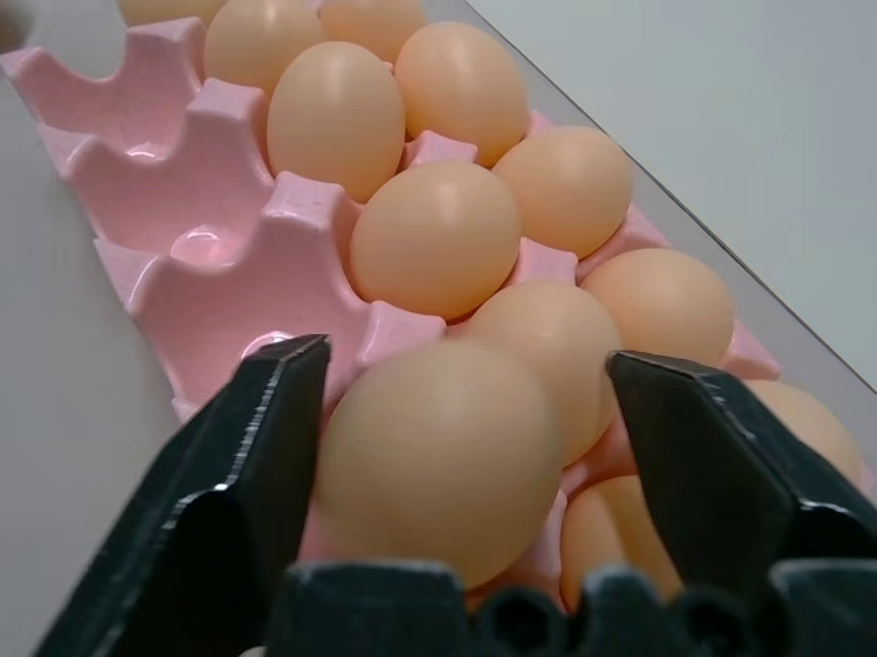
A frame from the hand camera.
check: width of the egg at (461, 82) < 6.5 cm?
yes
